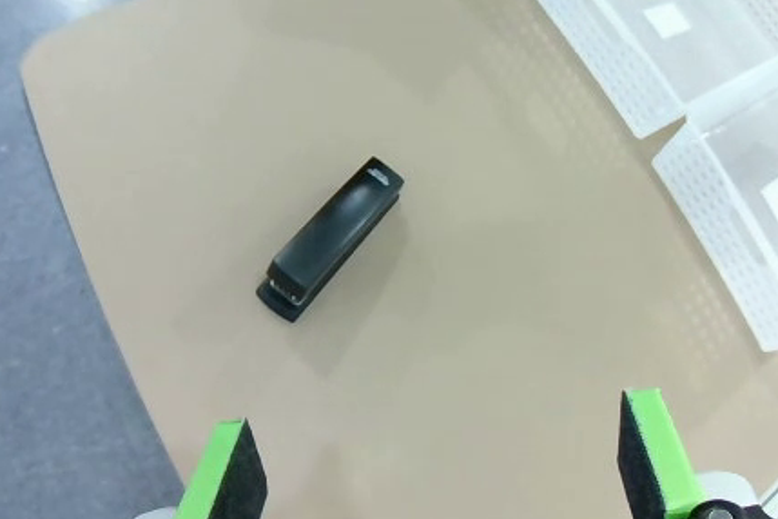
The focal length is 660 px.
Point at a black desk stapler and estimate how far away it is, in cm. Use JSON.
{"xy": [332, 235], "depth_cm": 39.5}
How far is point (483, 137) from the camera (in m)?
0.503
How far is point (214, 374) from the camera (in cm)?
40.6
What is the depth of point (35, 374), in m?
1.206
